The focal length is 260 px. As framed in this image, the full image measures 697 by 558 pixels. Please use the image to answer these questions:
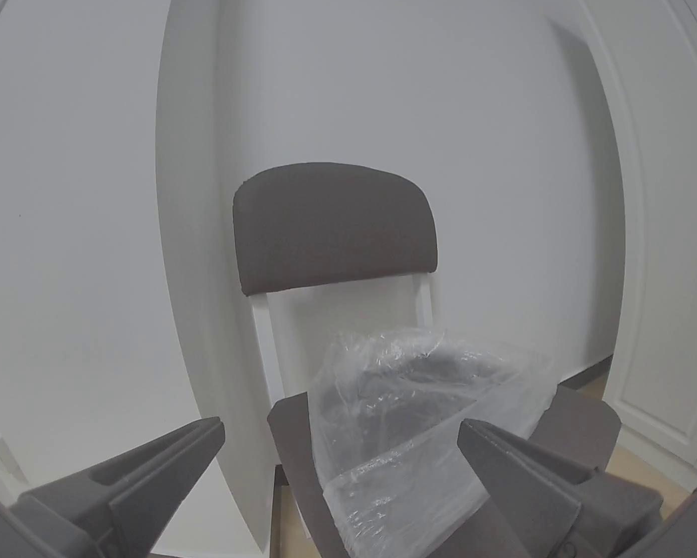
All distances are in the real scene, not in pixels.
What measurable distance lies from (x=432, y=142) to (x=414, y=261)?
1.131 feet

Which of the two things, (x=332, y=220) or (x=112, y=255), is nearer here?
(x=112, y=255)

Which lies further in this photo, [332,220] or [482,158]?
[482,158]

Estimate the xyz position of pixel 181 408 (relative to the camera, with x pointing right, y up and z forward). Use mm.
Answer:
(-220, -168, 277)

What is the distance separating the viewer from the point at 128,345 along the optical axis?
0.838 feet

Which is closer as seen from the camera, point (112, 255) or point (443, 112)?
point (112, 255)

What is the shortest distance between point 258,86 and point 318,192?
0.365 meters

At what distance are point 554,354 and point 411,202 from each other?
0.815m

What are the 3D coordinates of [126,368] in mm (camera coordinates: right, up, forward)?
(-288, -113, 257)

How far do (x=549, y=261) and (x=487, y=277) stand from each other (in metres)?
0.276

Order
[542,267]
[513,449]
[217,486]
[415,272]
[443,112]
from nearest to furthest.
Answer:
[513,449] < [217,486] < [415,272] < [443,112] < [542,267]

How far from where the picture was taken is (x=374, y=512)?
13.2 centimetres

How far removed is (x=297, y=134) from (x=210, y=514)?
2.510ft

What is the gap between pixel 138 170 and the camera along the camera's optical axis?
0.238m

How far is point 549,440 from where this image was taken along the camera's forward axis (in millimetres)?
213

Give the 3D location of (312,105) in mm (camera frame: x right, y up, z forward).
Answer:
(-80, 403, 536)

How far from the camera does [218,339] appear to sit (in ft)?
1.340

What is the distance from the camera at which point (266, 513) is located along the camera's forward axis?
16.61 inches

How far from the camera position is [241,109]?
1.653ft

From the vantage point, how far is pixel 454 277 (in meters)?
0.652

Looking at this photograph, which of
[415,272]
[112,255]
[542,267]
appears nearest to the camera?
[112,255]

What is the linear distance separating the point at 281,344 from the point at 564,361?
1032 millimetres

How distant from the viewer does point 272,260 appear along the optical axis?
36.4cm
